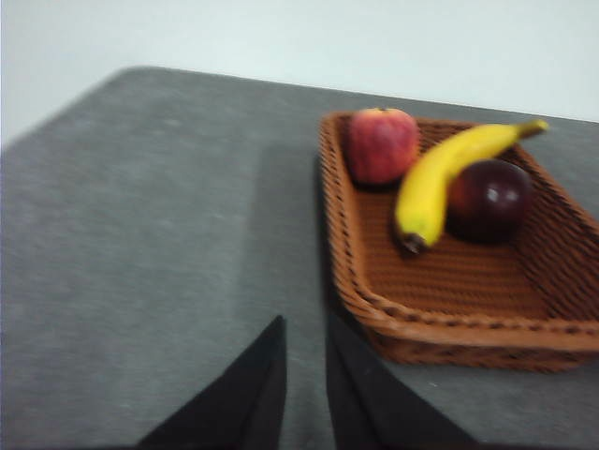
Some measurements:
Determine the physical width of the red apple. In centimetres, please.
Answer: 6.8 cm
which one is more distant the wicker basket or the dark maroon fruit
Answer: The dark maroon fruit
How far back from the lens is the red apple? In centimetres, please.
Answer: 37.5 cm
